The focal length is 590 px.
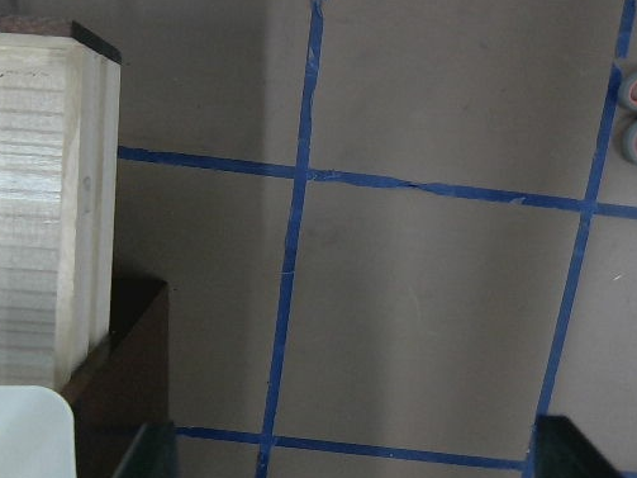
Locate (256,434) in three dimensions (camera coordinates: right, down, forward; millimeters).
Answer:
(-55, 173, 526)

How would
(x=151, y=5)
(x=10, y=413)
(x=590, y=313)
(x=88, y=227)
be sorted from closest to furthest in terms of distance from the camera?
(x=10, y=413), (x=88, y=227), (x=151, y=5), (x=590, y=313)

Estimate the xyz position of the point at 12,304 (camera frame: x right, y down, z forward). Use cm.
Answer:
(-19.1, 4.1, 36.5)

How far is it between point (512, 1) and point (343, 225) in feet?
0.711

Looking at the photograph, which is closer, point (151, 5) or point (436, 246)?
point (151, 5)

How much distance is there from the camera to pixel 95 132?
12.76 inches

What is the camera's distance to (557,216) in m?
0.485

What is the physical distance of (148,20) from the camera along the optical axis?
442 millimetres

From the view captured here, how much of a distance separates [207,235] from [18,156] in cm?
16.5

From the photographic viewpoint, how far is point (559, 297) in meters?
0.502

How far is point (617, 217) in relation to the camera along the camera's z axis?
1.596 feet

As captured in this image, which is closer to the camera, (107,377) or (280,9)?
(107,377)

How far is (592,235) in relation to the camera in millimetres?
490

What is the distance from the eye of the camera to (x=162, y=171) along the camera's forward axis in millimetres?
470

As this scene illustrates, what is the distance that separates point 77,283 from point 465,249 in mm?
307

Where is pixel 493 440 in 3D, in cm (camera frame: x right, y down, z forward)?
(15.6, 18.0, 53.2)

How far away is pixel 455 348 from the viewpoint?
20.11 inches

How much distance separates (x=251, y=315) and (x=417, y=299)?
14.1 centimetres

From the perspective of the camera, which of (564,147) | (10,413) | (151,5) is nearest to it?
(10,413)

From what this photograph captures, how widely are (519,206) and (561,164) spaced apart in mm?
47

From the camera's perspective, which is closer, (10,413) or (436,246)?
(10,413)

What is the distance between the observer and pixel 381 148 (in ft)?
1.539

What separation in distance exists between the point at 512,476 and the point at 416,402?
11.6cm
